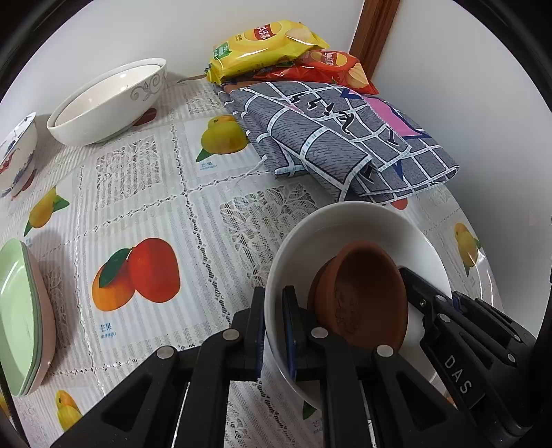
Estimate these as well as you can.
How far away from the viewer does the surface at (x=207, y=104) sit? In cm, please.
24.3
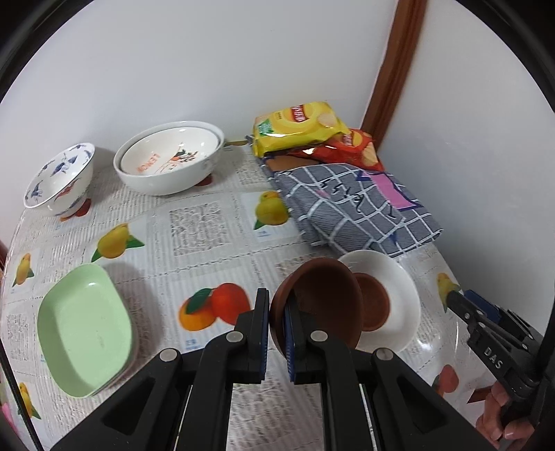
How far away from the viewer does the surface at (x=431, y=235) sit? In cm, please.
29.8
